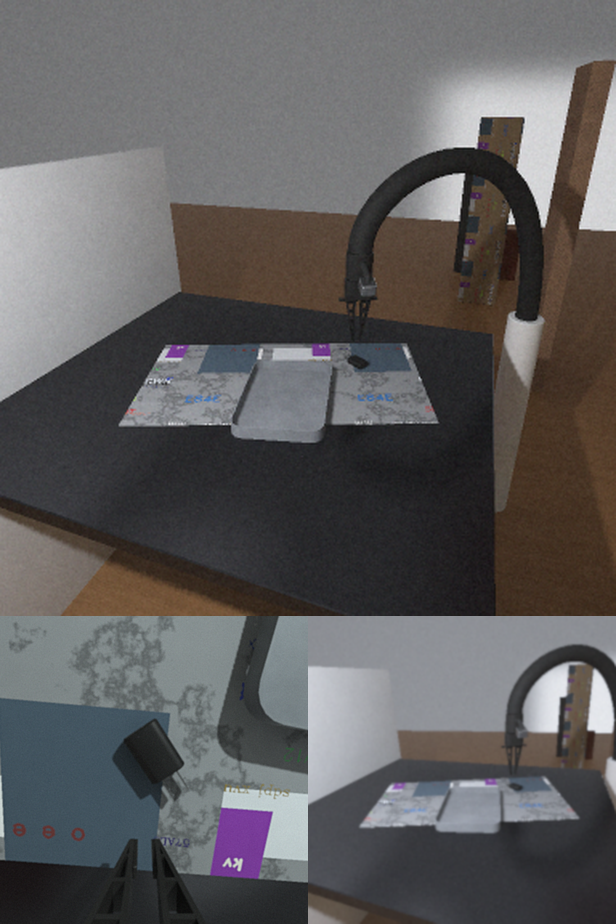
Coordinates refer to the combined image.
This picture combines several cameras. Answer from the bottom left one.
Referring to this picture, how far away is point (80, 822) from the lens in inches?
8.02

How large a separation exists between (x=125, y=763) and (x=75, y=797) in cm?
5.0

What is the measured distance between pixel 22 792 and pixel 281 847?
0.221m

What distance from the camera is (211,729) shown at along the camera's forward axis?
0.627 ft

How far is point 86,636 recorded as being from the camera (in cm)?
17.2

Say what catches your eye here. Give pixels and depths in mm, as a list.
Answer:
- charger (155,753): 177 mm

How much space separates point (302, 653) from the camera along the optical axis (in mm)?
179

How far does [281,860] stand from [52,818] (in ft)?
0.651

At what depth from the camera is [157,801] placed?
203 mm

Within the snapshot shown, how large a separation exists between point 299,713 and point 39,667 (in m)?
0.193

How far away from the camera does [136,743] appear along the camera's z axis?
175mm

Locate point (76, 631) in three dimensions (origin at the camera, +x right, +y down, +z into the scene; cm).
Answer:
(-5.4, -9.7, 17.1)

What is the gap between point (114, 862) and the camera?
0.214 meters

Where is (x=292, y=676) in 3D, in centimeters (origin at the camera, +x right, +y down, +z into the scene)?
(9.9, -6.7, 18.2)

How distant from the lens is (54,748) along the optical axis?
0.619ft
